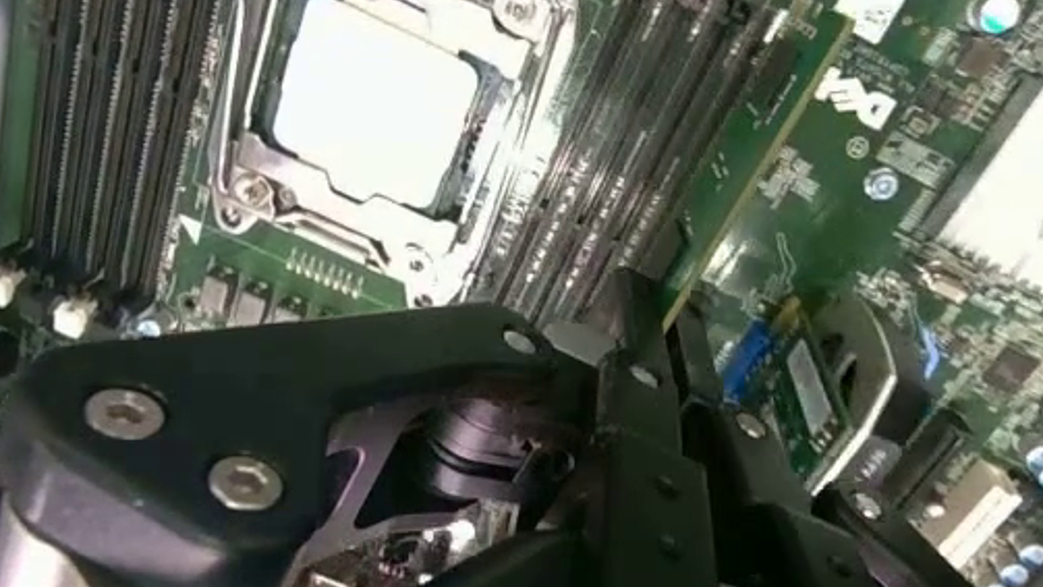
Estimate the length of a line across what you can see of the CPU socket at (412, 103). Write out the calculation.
True size: about 7.6 cm
Opposite edges: (224, 54), (529, 134)
Size in the image = sqrt((529 - 224)^2 + (134 - 54)^2) = 315 px
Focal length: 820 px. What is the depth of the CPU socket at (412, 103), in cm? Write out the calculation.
Distance = focal length * true size / size in the image = 820 * 7.6 / 315 = 19.8 cm
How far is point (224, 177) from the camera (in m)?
0.213
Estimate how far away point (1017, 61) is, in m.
0.189
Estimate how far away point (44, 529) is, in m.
0.067
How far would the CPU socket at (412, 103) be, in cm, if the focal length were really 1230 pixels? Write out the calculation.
Distance = focal length * true size / size in the image = 1230 * 7.6 / 315 = 29.7 cm
